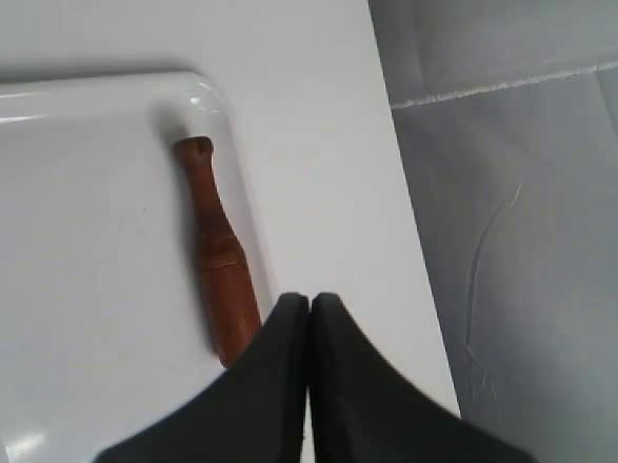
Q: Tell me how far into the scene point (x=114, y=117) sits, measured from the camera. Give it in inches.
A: roughly 12 in
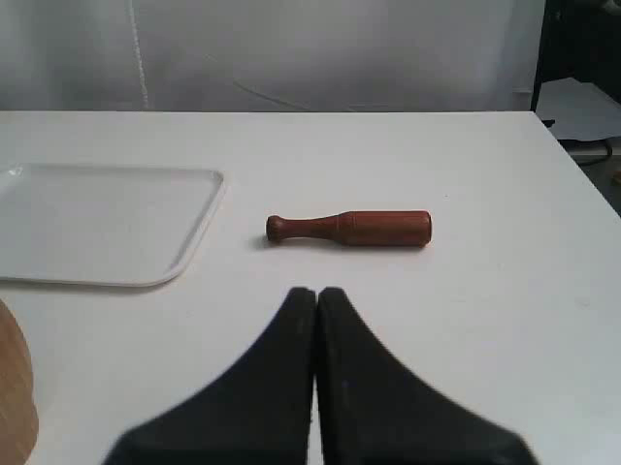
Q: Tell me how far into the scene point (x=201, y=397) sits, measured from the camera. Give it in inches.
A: roughly 3 in
